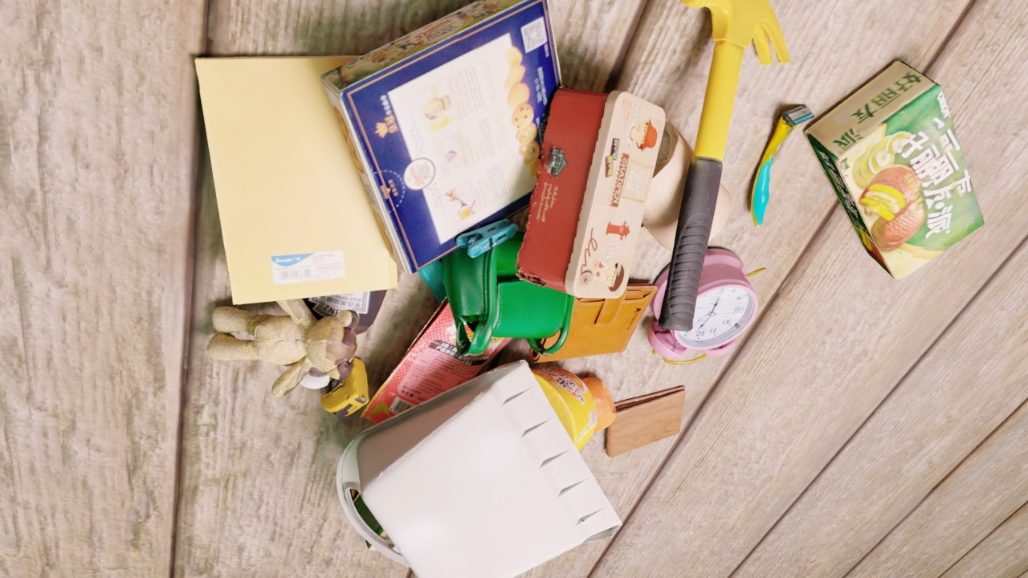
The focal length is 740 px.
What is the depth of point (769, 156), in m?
0.74
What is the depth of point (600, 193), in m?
0.59
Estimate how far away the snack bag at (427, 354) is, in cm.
79.0
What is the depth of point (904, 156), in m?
0.76
